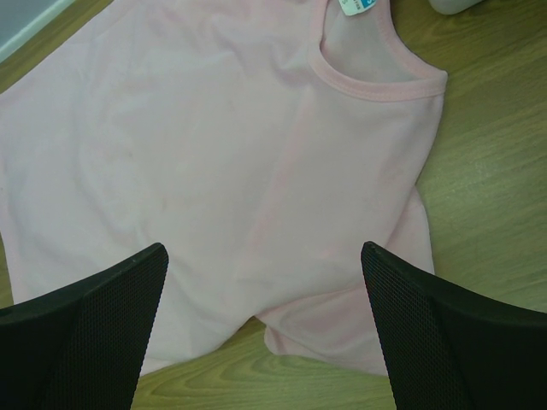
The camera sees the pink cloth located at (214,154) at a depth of 35 cm.
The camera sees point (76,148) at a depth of 43 cm.
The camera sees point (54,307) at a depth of 8 cm.
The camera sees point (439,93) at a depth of 27 cm.
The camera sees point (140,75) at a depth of 40 cm.
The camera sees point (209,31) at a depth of 36 cm.
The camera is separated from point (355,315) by 28 cm.
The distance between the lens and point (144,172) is 38 cm.
